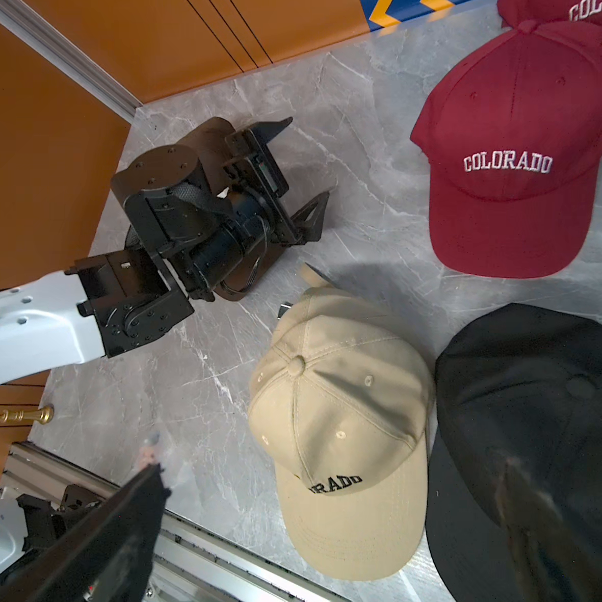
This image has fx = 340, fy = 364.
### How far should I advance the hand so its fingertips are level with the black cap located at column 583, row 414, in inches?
about 4.1 in

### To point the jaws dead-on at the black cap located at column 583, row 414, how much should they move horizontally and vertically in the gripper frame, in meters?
right by 0.162 m / down by 0.079 m

